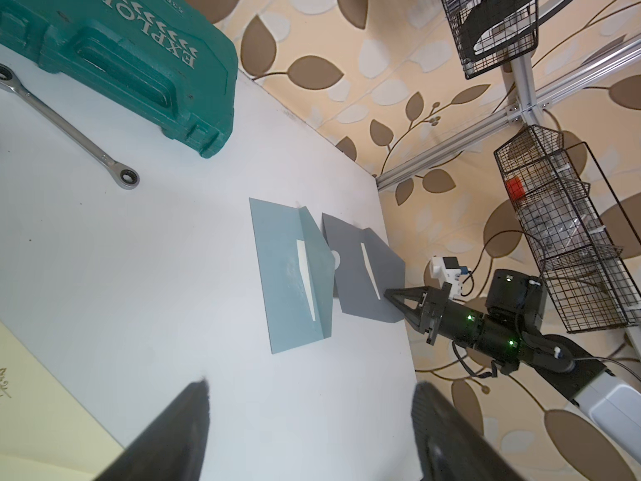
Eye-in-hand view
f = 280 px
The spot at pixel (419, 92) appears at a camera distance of 65 cm.
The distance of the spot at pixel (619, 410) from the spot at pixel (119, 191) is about 60 cm.
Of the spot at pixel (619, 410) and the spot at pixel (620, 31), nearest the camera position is the spot at pixel (619, 410).
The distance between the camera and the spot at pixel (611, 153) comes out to 60 cm.
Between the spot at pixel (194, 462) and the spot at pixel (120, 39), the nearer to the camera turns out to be the spot at pixel (194, 462).
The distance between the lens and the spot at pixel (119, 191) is 28 cm.
